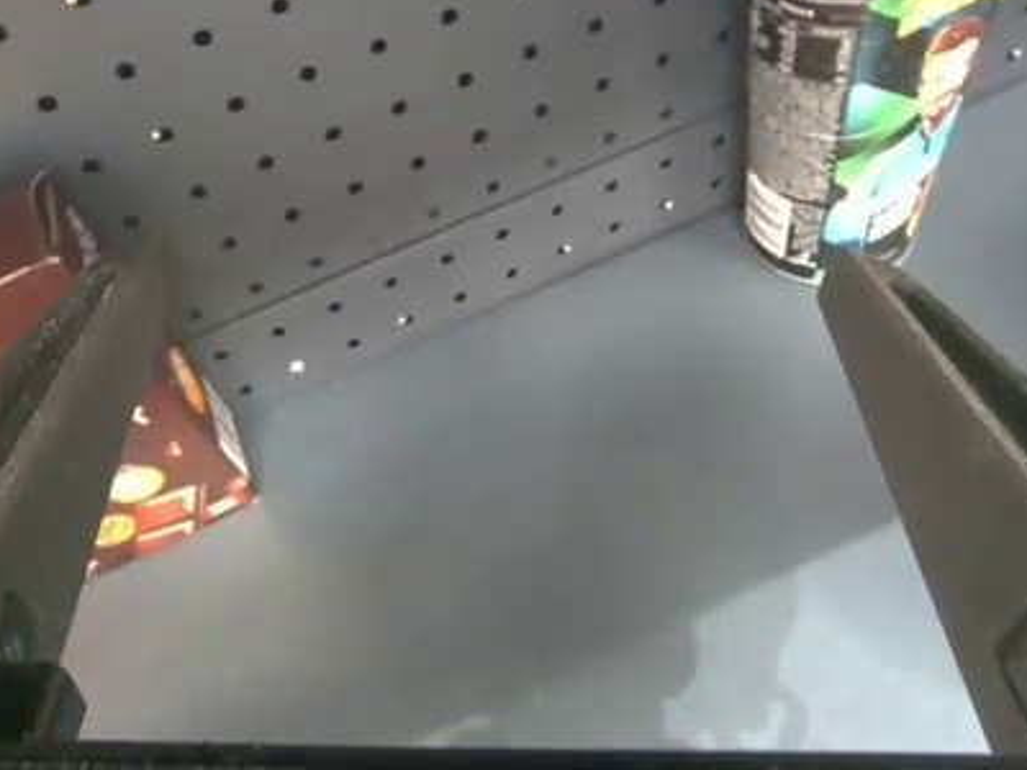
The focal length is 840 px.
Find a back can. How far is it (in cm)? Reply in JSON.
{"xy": [869, 55], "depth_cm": 26.1}
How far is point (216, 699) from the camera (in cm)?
29.5
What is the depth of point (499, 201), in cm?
33.7
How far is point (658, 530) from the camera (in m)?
0.30
